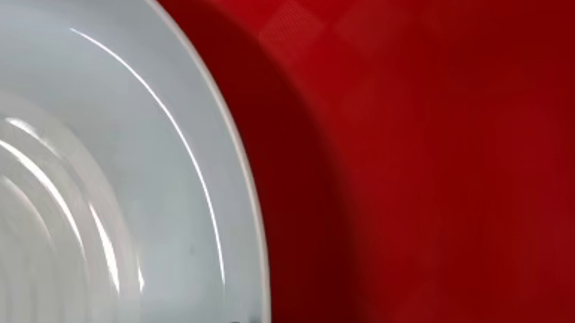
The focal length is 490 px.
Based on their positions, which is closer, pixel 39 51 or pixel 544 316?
pixel 544 316

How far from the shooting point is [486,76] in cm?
10.3

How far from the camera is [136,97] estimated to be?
0.374ft

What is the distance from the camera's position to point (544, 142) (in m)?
0.100

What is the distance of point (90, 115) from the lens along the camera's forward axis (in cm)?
11.6

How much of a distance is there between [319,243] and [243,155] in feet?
0.084

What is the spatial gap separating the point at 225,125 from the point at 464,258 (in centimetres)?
5.6

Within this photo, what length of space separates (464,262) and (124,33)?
91 millimetres

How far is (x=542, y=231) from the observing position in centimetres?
9.8

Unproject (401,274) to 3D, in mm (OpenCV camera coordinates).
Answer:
(23, 24, 102)

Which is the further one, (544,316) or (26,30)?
(26,30)

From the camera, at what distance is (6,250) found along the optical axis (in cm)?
11.6

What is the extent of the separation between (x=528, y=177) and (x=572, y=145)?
0.011 metres

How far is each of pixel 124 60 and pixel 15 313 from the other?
6.8 cm

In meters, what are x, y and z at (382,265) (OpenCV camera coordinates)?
(0.020, 0.022, 0.102)

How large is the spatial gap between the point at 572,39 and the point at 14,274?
0.449 feet

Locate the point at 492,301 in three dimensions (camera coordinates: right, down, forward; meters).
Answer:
(0.040, 0.028, 0.098)

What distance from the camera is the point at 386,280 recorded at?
0.102 meters

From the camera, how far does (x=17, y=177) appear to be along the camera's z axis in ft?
0.386

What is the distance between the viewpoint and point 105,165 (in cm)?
11.5
